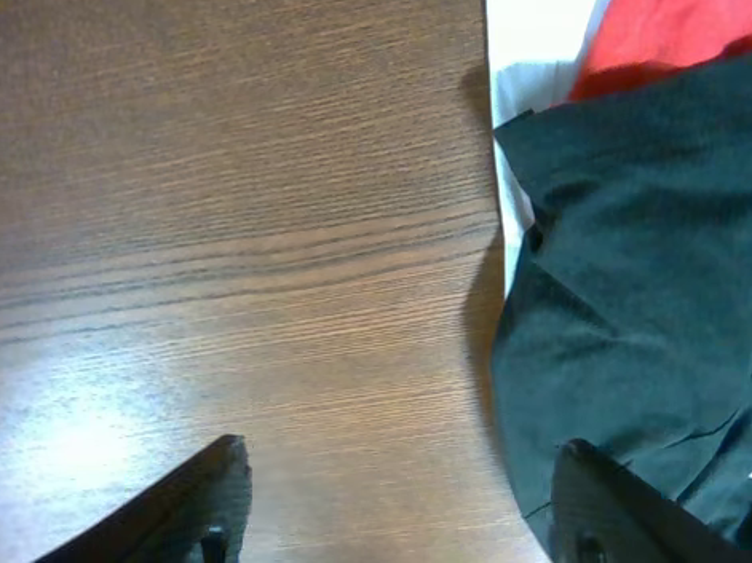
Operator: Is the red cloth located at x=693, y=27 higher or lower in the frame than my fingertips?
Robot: higher
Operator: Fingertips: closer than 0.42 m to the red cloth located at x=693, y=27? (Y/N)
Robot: Y
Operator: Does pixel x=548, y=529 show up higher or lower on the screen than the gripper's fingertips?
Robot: lower
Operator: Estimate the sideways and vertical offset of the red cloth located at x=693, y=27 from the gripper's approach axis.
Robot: 0.104 m to the right; 0.075 m up
